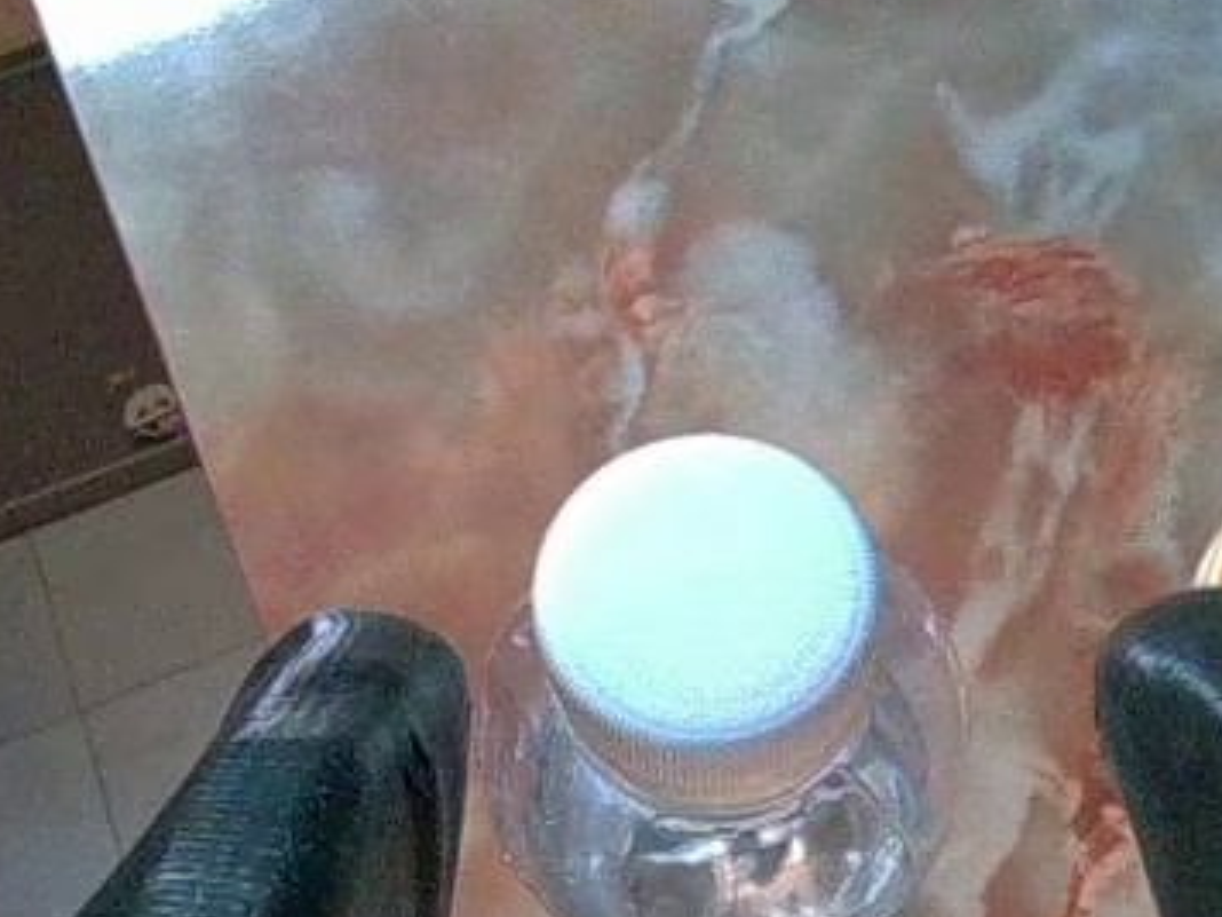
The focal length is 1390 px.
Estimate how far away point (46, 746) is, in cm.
103.3
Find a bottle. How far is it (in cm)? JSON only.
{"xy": [725, 709], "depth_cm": 9.9}
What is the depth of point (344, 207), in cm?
29.0
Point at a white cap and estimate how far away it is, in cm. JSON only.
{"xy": [708, 578], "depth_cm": 10.6}
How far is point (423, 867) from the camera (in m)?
0.089
